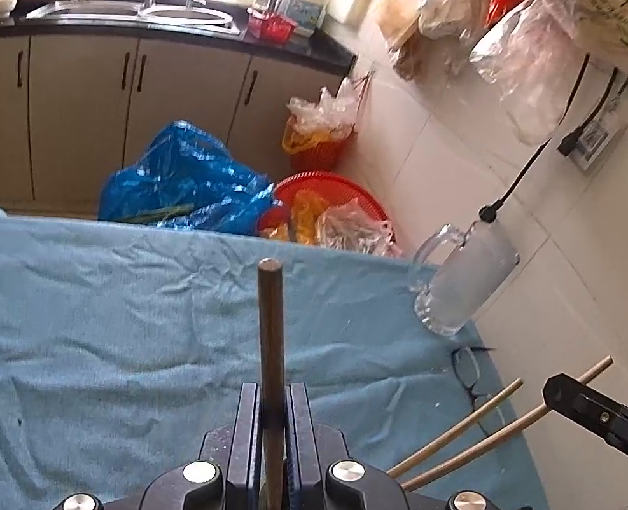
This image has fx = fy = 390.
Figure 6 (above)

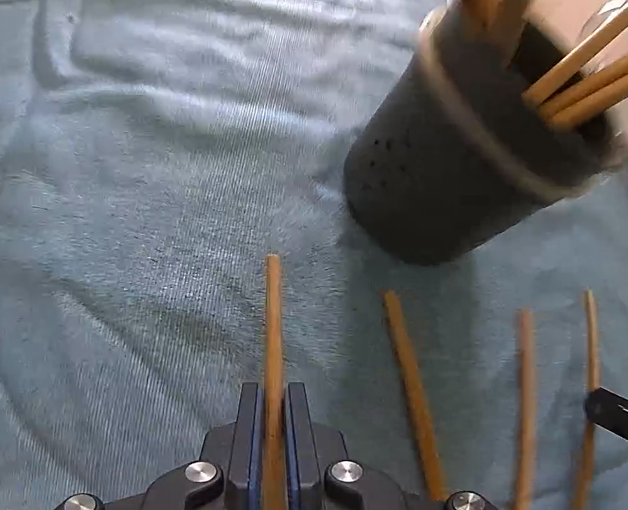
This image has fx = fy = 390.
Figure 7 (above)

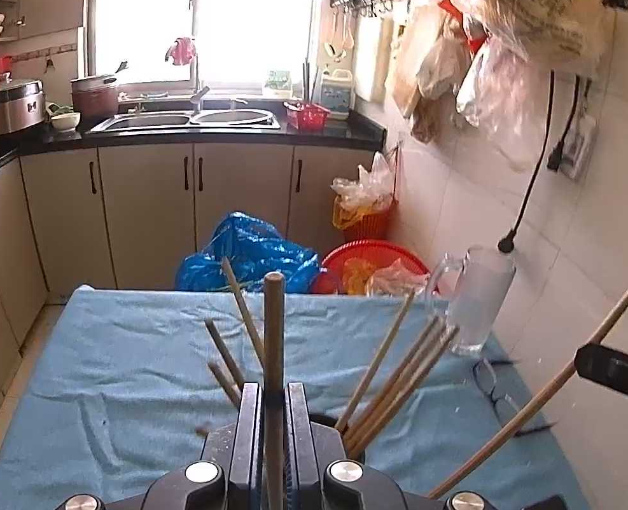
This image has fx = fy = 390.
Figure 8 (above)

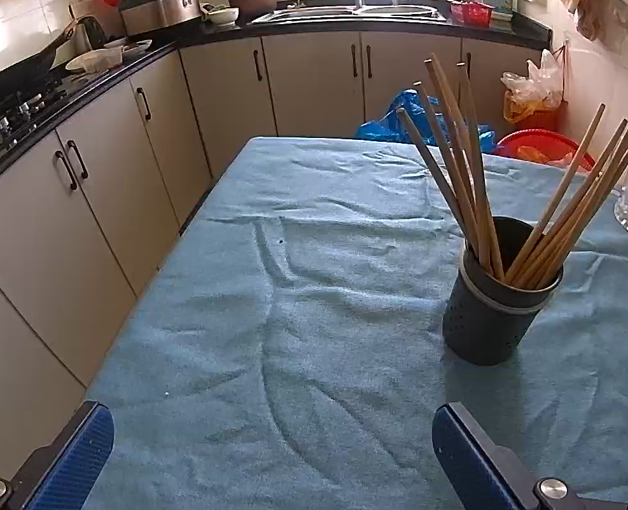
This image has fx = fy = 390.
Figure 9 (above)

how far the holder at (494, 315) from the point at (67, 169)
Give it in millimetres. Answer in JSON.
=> {"value_mm": 1054}
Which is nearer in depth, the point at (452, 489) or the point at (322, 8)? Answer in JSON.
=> {"value": "point at (452, 489)"}
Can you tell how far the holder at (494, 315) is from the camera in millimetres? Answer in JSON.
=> {"value_mm": 261}
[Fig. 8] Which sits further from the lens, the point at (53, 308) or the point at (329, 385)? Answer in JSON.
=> {"value": "point at (53, 308)"}
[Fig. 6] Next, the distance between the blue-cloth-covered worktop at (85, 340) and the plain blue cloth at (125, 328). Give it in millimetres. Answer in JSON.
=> {"value_mm": 42}
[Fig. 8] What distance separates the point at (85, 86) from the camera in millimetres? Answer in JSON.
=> {"value_mm": 1388}
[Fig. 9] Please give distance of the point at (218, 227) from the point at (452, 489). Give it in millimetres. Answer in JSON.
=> {"value_mm": 371}
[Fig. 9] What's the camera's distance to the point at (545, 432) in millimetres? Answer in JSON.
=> {"value_mm": 251}
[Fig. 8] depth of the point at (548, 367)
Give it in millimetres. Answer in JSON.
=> {"value_mm": 609}
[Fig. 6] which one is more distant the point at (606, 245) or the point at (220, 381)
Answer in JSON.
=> {"value": "point at (606, 245)"}
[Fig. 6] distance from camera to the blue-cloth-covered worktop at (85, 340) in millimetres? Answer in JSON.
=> {"value_mm": 315}
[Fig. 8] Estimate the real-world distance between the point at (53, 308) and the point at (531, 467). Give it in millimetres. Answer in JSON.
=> {"value_mm": 1854}
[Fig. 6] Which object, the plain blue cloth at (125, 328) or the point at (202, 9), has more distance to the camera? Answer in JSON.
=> {"value": "point at (202, 9)"}
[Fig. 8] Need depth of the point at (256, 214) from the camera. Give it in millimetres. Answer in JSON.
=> {"value_mm": 1502}
